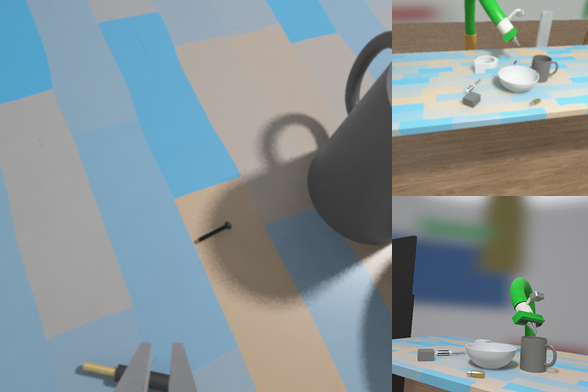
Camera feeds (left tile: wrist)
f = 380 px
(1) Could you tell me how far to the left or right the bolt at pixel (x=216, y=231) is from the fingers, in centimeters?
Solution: 2.4 centimeters right or so.
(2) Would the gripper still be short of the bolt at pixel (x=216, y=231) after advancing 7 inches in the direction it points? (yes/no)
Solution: No.
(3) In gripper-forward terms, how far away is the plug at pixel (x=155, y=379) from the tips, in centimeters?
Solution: I'd say 5.6 centimeters.
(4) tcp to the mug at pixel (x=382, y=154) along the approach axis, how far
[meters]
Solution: Estimated 0.085 meters.
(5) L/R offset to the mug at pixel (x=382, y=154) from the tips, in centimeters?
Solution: Approximately 10.4 centimeters right.
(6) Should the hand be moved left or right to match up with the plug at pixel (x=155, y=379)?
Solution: left
